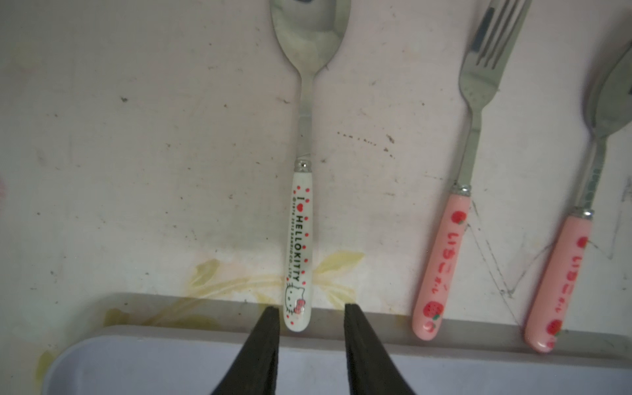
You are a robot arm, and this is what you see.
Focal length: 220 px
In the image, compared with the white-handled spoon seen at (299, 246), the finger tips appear lower.
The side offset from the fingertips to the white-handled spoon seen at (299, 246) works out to 0.7 centimetres to the left.
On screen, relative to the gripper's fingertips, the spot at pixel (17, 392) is lower.
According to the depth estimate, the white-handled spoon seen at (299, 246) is 11.4 centimetres from the camera.
